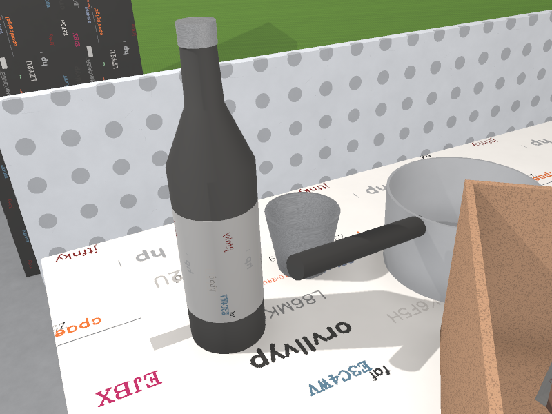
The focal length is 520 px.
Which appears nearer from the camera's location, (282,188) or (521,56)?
(282,188)

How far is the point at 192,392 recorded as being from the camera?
18.27 inches

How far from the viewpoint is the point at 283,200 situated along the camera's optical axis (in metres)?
0.618

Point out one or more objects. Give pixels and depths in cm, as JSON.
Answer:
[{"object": "bottle", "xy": [214, 203], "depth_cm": 41.9}, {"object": "cup", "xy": [300, 217], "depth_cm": 63.1}]

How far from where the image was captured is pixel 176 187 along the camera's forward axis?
42.3 centimetres

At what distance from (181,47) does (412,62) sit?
583 mm

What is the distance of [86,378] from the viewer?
0.482m

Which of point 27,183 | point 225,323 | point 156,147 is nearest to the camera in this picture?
point 225,323

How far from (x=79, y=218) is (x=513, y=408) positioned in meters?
0.576

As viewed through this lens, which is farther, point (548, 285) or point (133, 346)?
point (133, 346)

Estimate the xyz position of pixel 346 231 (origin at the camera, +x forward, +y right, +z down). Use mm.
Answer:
(682, 92, 32)

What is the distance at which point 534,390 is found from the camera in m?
0.449

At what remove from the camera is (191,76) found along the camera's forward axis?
0.391 meters

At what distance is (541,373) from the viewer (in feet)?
1.524

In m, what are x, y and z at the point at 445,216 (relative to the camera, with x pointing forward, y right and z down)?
(0.682, 0.222, 0.012)

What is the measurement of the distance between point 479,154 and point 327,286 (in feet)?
1.431

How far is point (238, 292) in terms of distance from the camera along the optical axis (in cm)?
47.0

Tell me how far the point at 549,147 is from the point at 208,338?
2.280 feet
